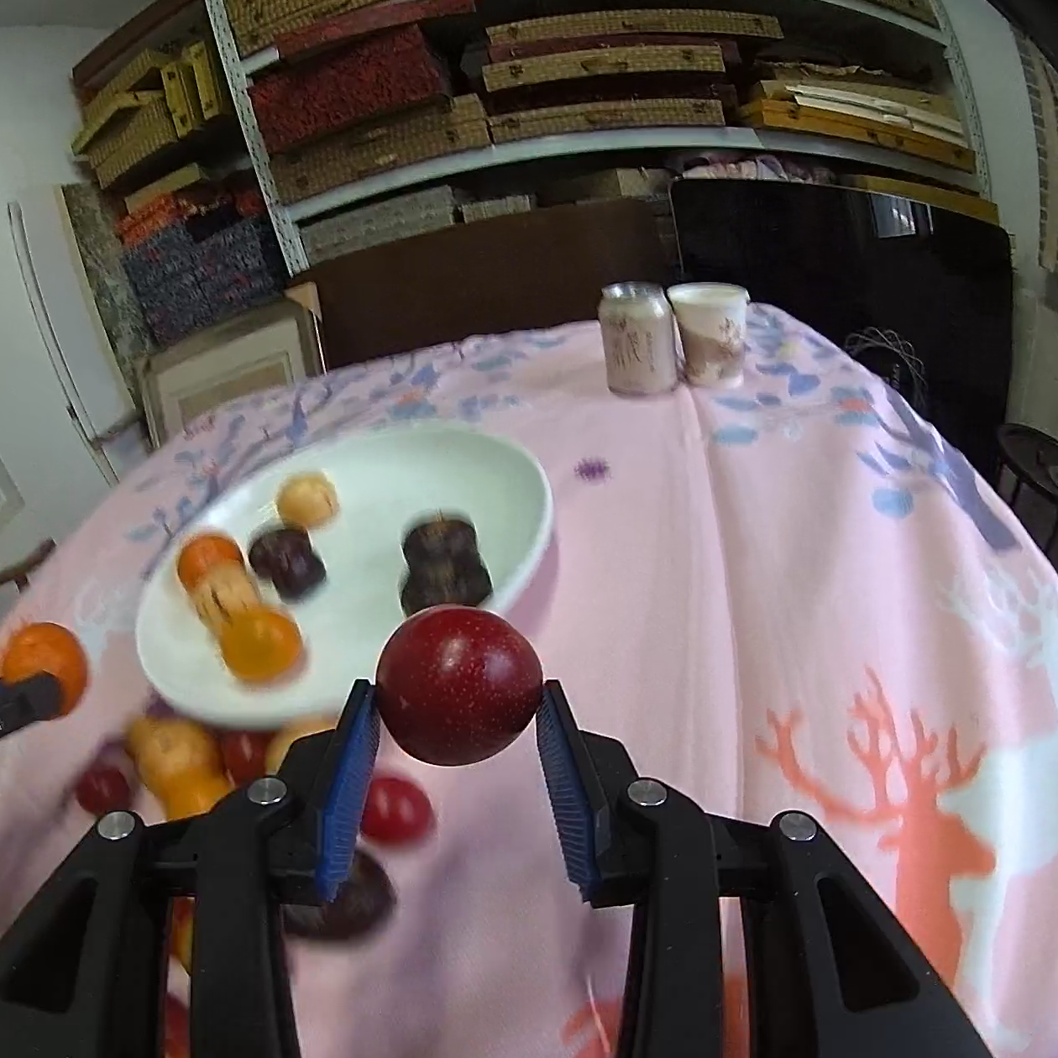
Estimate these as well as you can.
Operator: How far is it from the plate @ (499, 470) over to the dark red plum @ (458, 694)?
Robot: 22.7 cm
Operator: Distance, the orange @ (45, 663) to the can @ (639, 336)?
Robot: 45.1 cm
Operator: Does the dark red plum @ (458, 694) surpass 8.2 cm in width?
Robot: no
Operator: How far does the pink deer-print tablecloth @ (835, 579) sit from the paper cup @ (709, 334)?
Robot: 26.0 cm
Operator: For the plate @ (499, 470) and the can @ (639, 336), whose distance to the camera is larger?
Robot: the can
